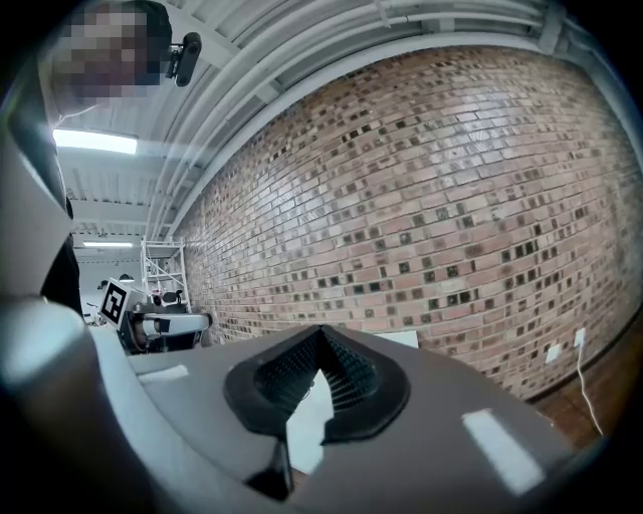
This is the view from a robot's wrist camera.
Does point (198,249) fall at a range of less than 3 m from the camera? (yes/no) Yes
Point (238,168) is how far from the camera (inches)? 45.8 in
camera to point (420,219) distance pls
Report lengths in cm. 56.7 cm
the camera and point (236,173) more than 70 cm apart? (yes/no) Yes
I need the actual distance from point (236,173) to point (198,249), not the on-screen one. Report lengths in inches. 42.7 in
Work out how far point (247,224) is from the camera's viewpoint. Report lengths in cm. 107.7 cm
